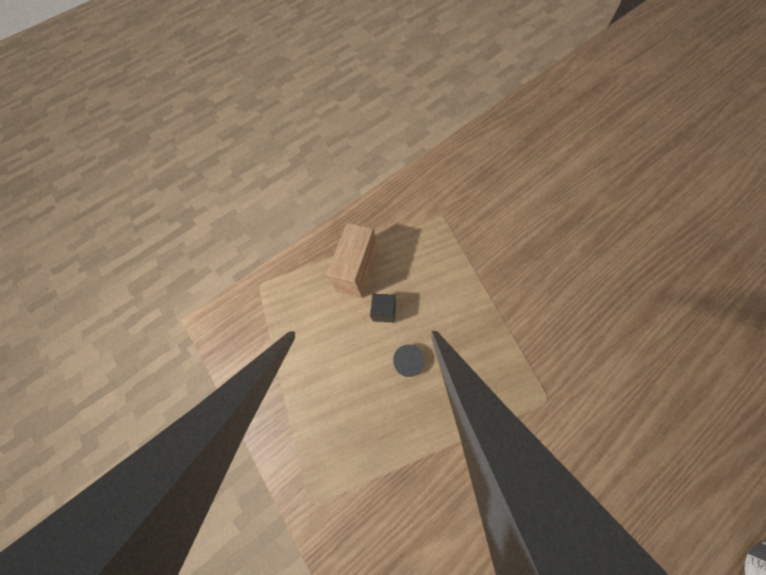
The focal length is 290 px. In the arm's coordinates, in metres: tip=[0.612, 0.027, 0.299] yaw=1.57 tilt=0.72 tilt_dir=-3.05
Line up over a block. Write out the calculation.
Block: at (353, 260)
Going straight down, the gripper lands at: (391, 378)
Error right in the picture ≈ -0.043 m
Error up in the picture ≈ 0.139 m
Picture right, in the arm's axes = (cos(yaw), sin(yaw)) = (cos(1.57), sin(1.57)) = (0.001, 1.000)
Picture up, in the arm's axes = (-sin(yaw), cos(yaw)) = (-1.000, 0.001)
Move = error right · picture right + error up · picture up = -0.043 · (0.001, 1.000) + 0.139 · (-1.000, 0.001) = (-0.139, -0.043) m
Goal = tip + move = (0.612, 0.027) + (-0.139, -0.043) = (0.473, -0.016) m
Distance to move = √((-0.139)² + (-0.043)²) = 0.145 m
Lined up before the move (within 0.02 m)? 0.145 ≥ 0.02, so no
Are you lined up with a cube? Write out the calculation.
Cube: at (383, 308)
Going straight down, the gripper lands at: (391, 378)
Error right in the picture ≈ -0.008 m
Error up in the picture ≈ 0.084 m
Picture right, in the arm's axes = (cos(yaw), sin(yaw)) = (cos(1.57), sin(1.57)) = (0.001, 1.000)
Picture up, in the arm's axes = (-sin(yaw), cos(yaw)) = (-1.000, 0.001)
Move = error right · picture right + error up · picture up = -0.008 · (0.001, 1.000) + 0.084 · (-1.000, 0.001) = (-0.084, -0.008) m
Goal = tip + move = (0.612, 0.027) + (-0.084, -0.008) = (0.528, 0.019) m
Distance to move = √((-0.084)² + (-0.008)²) = 0.084 m
Lined up (within 0.02 m)? 0.084 ≥ 0.02, so no
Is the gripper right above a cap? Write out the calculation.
Cap: at (409, 360)
Going straight down, the gripper lands at: (391, 378)
Error right in the picture ≈ 0.023 m
Error up in the picture ≈ 0.021 m
Picture right, in the arm's axes = (cos(yaw), sin(yaw)) = (cos(1.57), sin(1.57)) = (0.001, 1.000)
Picture up, in the arm's axes = (-sin(yaw), cos(yaw)) = (-1.000, 0.001)
Move = error right · picture right + error up · picture up = 0.023 · (0.001, 1.000) + 0.021 · (-1.000, 0.001) = (-0.021, 0.023) m
Goal = tip + move = (0.612, 0.027) + (-0.021, 0.023) = (0.591, 0.050) m
Distance to move = √((-0.021)² + 0.023²) = 0.031 m
Lined up (within 0.02 m)? 0.031 ≥ 0.02, so no
